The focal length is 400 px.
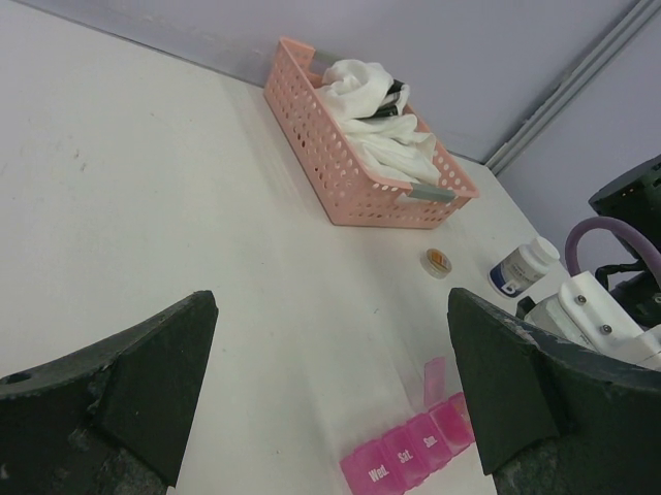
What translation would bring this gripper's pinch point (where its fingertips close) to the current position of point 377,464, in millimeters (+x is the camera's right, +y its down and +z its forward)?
(30, 129, 123)

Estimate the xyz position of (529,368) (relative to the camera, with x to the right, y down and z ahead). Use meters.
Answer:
(0.042, 0.026, 0.087)

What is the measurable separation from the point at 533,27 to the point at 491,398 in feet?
2.649

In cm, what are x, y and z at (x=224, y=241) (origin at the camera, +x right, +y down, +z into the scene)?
(-10.2, -0.4, 36.8)

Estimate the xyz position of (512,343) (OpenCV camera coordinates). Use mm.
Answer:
(42, 23, 95)

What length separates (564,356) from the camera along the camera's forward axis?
0.277 feet

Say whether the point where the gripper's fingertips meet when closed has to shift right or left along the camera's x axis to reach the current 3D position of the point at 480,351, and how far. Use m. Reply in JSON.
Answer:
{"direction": "right", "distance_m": 0.044}

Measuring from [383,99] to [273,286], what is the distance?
30.6 cm

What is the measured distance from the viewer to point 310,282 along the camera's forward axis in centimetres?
38.9

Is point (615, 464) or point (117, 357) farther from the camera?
point (117, 357)

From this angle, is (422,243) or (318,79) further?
(318,79)

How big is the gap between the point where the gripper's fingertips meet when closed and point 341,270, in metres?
0.274

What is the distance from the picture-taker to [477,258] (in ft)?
1.948

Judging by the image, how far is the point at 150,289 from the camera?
0.299 m

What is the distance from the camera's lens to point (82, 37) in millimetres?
465

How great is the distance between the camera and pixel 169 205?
363 mm

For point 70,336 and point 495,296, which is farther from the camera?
point 495,296

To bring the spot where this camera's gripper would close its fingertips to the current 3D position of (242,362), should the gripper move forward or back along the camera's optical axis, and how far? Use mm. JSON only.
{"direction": "forward", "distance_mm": 149}

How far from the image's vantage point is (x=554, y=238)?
83.4cm

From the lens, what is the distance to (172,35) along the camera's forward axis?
545 mm

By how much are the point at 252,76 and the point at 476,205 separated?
1.444 ft

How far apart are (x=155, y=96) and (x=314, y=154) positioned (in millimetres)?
194

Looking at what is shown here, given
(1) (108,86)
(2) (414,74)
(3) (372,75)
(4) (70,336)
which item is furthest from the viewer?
(2) (414,74)

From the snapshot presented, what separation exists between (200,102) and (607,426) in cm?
52.9

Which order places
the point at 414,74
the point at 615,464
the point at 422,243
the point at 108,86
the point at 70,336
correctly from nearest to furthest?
1. the point at 615,464
2. the point at 70,336
3. the point at 108,86
4. the point at 422,243
5. the point at 414,74

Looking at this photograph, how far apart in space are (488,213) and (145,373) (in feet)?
2.352

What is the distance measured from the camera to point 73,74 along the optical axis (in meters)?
0.415
